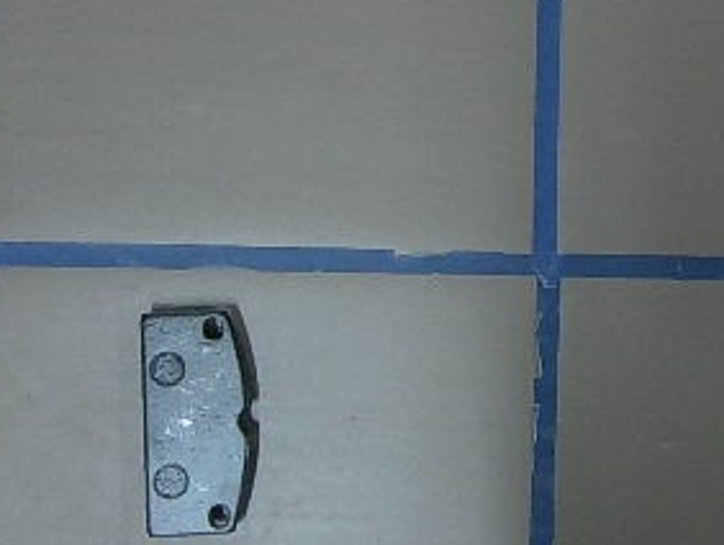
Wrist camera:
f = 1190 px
Quick one: depth of point [209, 389] (mm)? Return JSON.

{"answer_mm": 496}

Estimate, in the real 3D scene, the distance from point [648, 348] to point [78, 91]. Answer in mm. Return JSON.

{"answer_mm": 256}

Please report the distance between the lens and point [686, 19]. Answer in mm. Return JSON.

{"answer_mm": 478}

Along the viewing direction, how far away is point [648, 348] (mm)? Return JSON.

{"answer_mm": 486}

